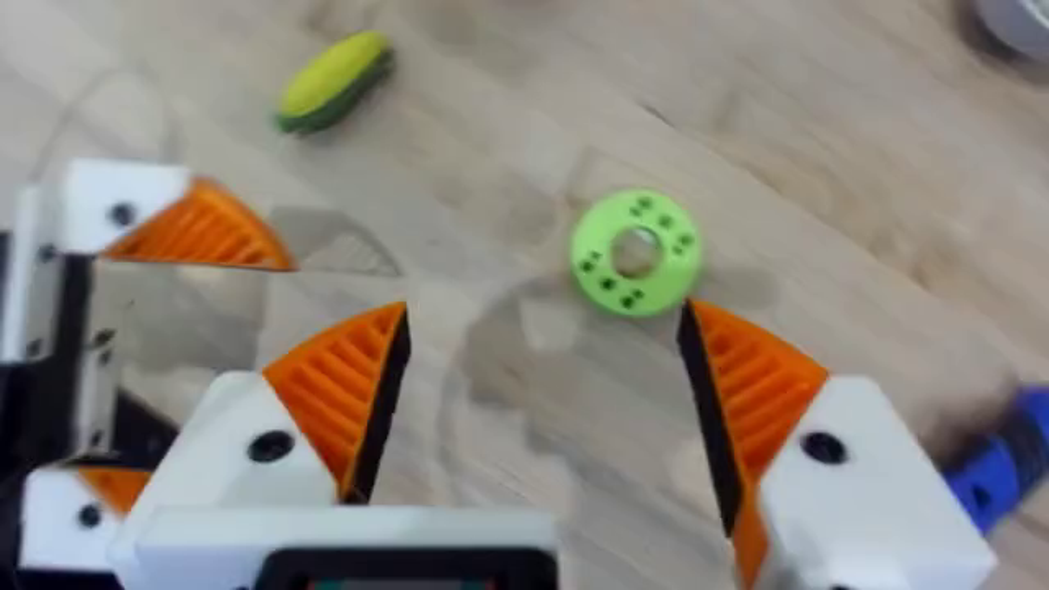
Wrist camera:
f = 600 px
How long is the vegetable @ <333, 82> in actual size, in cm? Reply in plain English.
Taking its longest dimension, the vegetable @ <333, 82> measures about 9.4 cm.
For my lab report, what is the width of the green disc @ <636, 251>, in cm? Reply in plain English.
Side to side, the width of the green disc @ <636, 251> is about 8.9 cm.
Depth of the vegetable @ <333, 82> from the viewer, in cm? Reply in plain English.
The vegetable @ <333, 82> appears at a camera distance of 40.3 cm.
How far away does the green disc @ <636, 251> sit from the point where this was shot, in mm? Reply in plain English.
From where the picture was taken, the green disc @ <636, 251> is about 427 mm away.
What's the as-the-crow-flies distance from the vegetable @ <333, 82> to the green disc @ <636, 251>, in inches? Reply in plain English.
The 3D distance between the vegetable @ <333, 82> and the green disc @ <636, 251> comes to 9.4 in.
